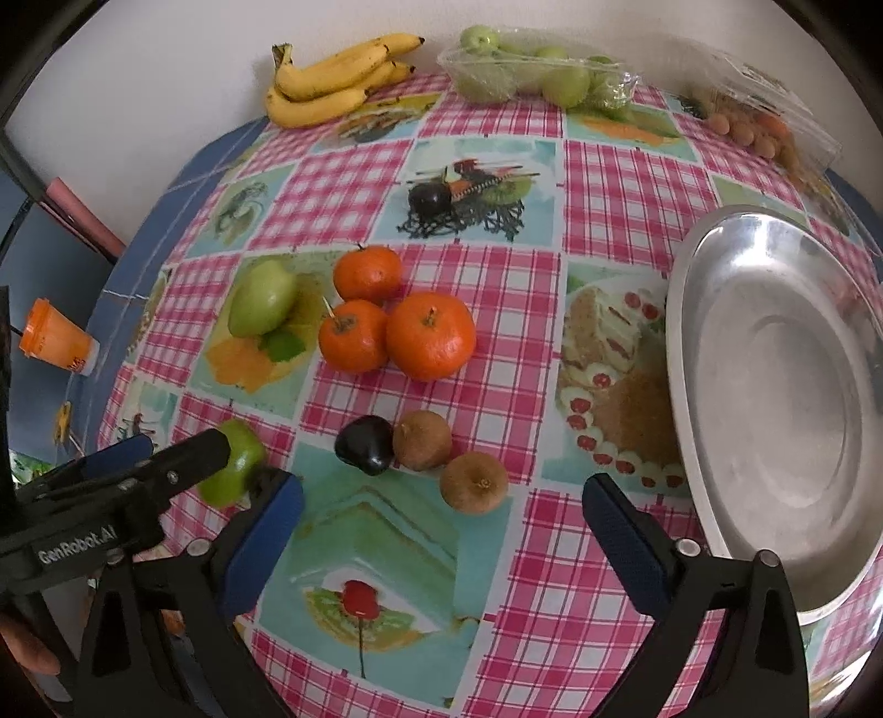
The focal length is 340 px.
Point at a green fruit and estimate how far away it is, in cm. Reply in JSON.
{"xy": [265, 295], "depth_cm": 17.1}
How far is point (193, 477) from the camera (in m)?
0.10
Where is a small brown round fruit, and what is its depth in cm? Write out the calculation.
Location: (421, 437)
Edges: (422, 410), (422, 470)
Apparent span = 470 - 410 = 60 px
Actual span ≈ 2.4 cm
Distance from the camera = focal length × actual span / apparent span = 340 × 2.4 / 60 = 13.6 cm
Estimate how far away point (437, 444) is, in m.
0.13
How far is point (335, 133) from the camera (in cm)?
27.4
